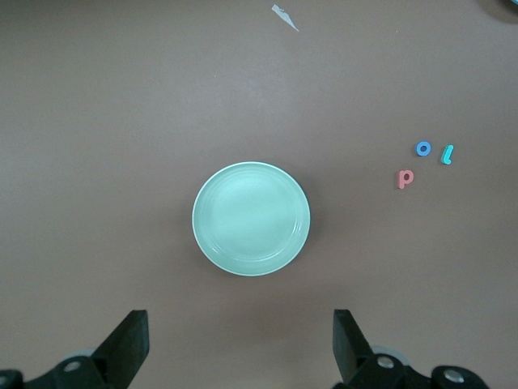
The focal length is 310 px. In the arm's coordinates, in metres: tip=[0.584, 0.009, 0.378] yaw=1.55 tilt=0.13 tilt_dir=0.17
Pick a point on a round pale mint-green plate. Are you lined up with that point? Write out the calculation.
Round pale mint-green plate: pixel (251, 211)
Going straight down, the gripper lands at: (249, 185)
Offset right in the image ≈ 0.002 m
Offset up in the image ≈ -0.045 m
Image right, in the arm's axes = (cos(yaw), sin(yaw)) = (cos(1.55), sin(1.55)) = (0.021, 1.000)
Image up, in the arm's axes = (-sin(yaw), cos(yaw)) = (-1.000, 0.021)
Move = offset right × image right + offset up × image up = 0.002 × (0.021, 1.000) + (-0.045) × (-1.000, 0.021) = (0.045, 0.001) m
New position = tip + move = (0.584, 0.009) + (0.045, 0.001) = (0.629, 0.010) m
Distance to move = √(0.045² + 0.001²) = 0.045 m
Lined up (within 0.02 m)? 0.045 ≥ 0.02, so no
